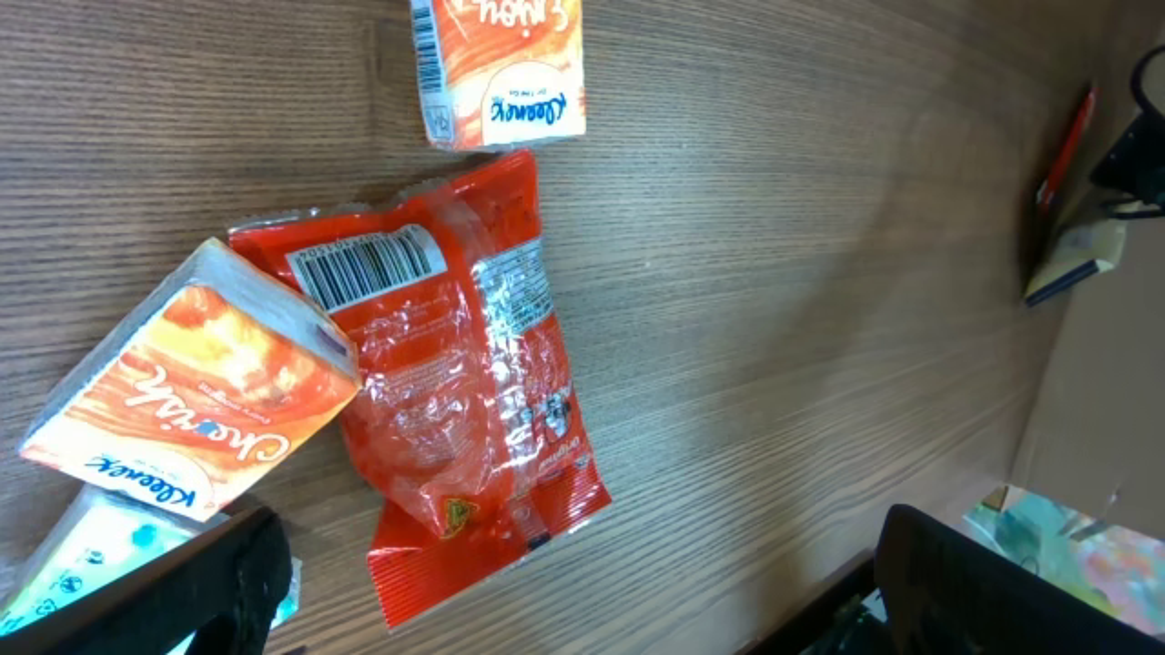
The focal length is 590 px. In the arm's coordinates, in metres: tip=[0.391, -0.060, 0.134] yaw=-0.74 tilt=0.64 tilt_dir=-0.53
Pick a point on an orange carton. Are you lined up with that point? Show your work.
Orange carton: at (215, 379)
Spot straight below the gripper: (364, 339)
Error right in the picture ≈ -0.041 m
Error up in the picture ≈ 0.000 m
Picture right, in the arm's axes = (cos(yaw), sin(yaw)) = (cos(-0.74), sin(-0.74)) = (0.738, -0.674)
Picture up, in the arm's axes = (-sin(yaw), cos(yaw)) = (0.674, 0.738)
Move = error right · picture right + error up · picture up = -0.041 · (0.738, -0.674) + 0.000 · (0.674, 0.738) = (-0.030, 0.028) m
New position = tip + move = (0.391, -0.060) + (-0.030, 0.028) = (0.361, -0.032) m
Length of the move = √((-0.030)² + 0.028²) = 0.041 m
Lined up (within 0.02 m)? 0.041 ≥ 0.02, so no
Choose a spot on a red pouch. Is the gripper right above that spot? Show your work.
Red pouch: at (423, 272)
Spot straight below the gripper: (364, 339)
Error right in the picture ≈ 0.021 m
Error up in the picture ≈ 0.018 m
Picture right, in the arm's axes = (cos(yaw), sin(yaw)) = (cos(-0.74), sin(-0.74)) = (0.738, -0.674)
Picture up, in the arm's axes = (-sin(yaw), cos(yaw)) = (0.674, 0.738)
Move = error right · picture right + error up · picture up = 0.021 · (0.738, -0.674) + 0.018 · (0.674, 0.738) = (0.028, -0.001) m
New position = tip + move = (0.391, -0.060) + (0.028, -0.001) = (0.419, -0.061) m
Length of the move = √(0.028² + (-0.001)²) = 0.028 m
Lined up (within 0.02 m)? 0.028 ≥ 0.02, so no
